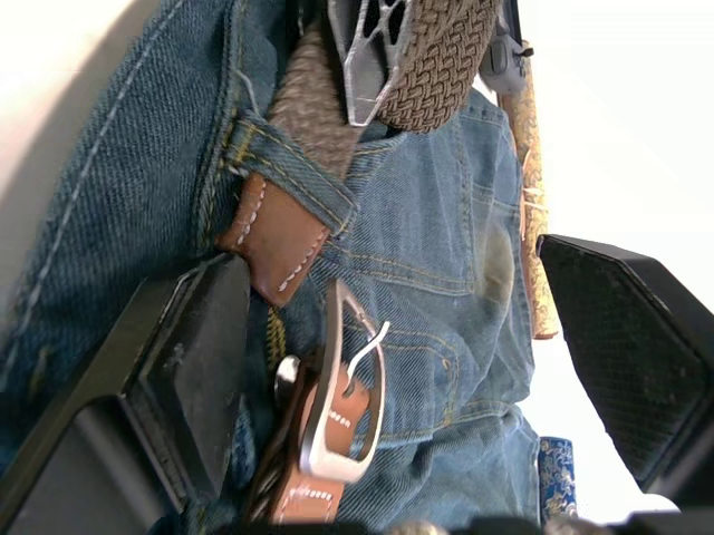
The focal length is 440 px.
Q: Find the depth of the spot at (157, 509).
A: The camera is 6.7 cm from the spot at (157, 509).
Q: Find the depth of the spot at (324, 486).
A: The camera is 10.1 cm from the spot at (324, 486).
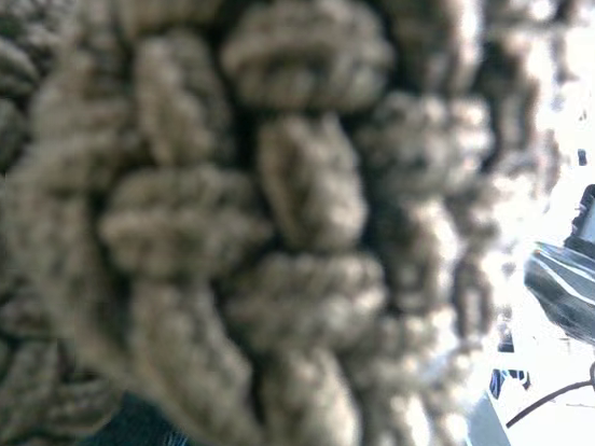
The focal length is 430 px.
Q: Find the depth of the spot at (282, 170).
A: The camera is 7.2 cm from the spot at (282, 170).
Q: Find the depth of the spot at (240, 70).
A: The camera is 7.1 cm from the spot at (240, 70).
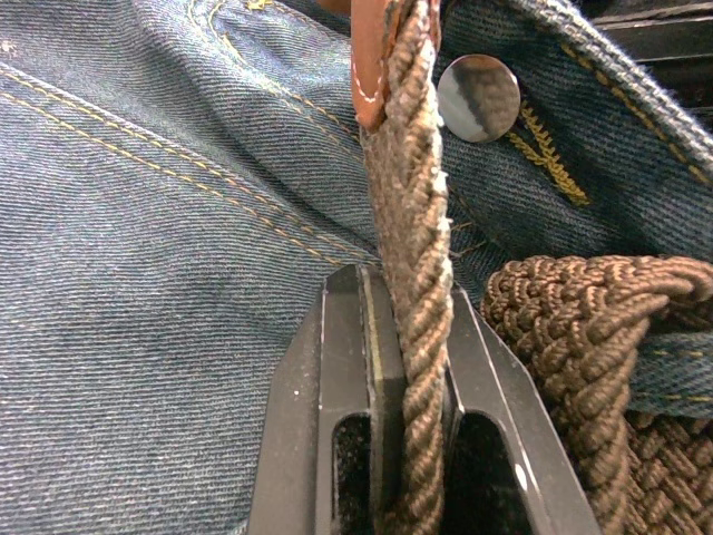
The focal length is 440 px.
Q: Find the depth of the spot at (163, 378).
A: The camera is 8.2 cm from the spot at (163, 378).
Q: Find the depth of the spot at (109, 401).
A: The camera is 7.8 cm from the spot at (109, 401).
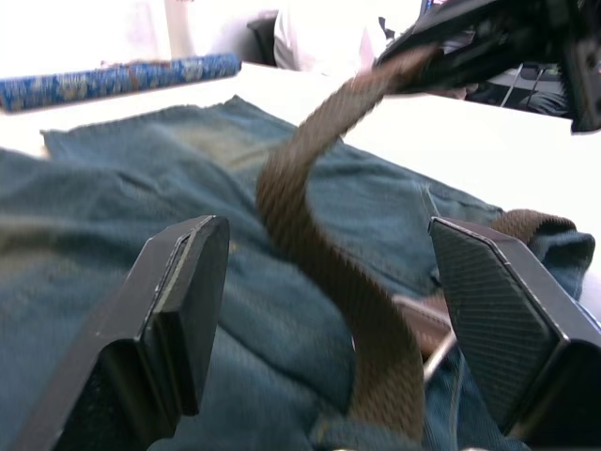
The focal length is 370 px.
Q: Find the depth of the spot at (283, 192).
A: The camera is 10.0 cm from the spot at (283, 192).
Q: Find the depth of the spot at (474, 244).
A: The camera is 7.9 cm from the spot at (474, 244).
